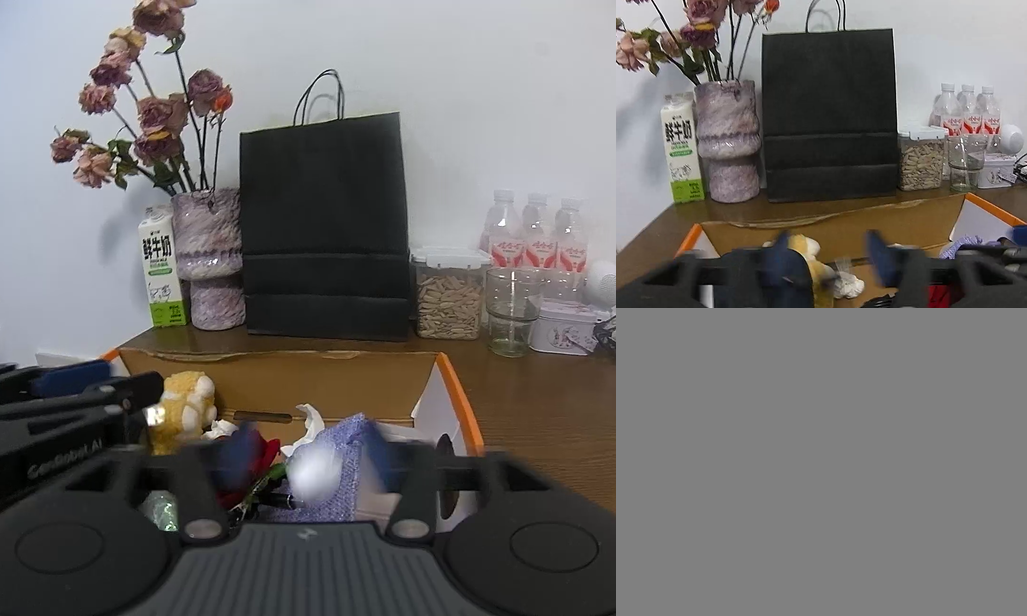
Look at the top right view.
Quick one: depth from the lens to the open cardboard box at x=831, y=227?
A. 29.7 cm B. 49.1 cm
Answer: A
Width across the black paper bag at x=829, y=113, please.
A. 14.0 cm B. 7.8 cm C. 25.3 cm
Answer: C
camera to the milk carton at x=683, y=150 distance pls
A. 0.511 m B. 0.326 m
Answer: A
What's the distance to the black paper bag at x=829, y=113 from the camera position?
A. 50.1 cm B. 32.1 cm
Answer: A
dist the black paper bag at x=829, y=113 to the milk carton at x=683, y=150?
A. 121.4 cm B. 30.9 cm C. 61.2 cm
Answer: B
